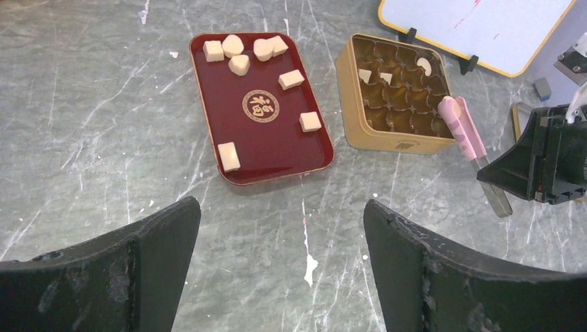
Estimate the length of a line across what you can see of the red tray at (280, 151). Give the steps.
Real size ≈ 16.7 cm
Edges: (205, 115), (312, 90)
Size in pixels = √((312 − 205)² + (115 − 90)²) = 110 px
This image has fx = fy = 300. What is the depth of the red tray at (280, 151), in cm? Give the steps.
Distance from the camera = focal length × real size ÷ size in pixels = 300 × 16.7 ÷ 110 = 45.5 cm
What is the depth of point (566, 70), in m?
0.289
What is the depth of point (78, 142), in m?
0.354
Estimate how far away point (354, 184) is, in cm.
44.9
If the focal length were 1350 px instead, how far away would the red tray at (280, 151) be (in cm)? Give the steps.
Distance from the camera = focal length × real size ÷ size in pixels = 1350 × 16.7 ÷ 110 = 205.0 cm
